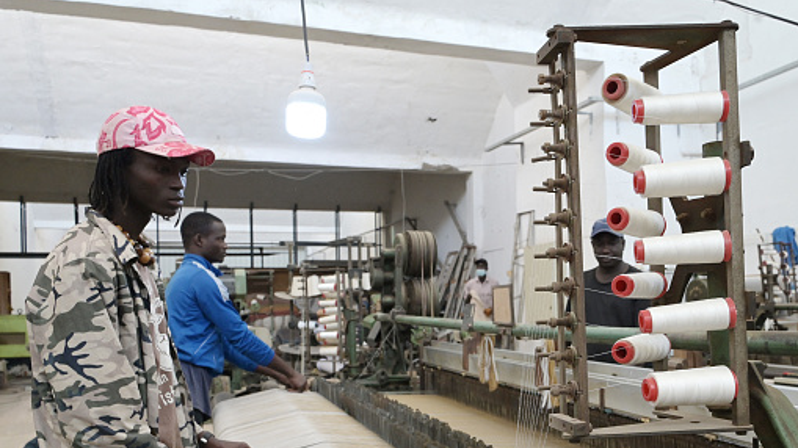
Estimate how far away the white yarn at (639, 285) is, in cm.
113.8
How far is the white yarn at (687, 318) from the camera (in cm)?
102.6
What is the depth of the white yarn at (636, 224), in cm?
111.7
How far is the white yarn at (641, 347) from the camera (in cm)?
110.7
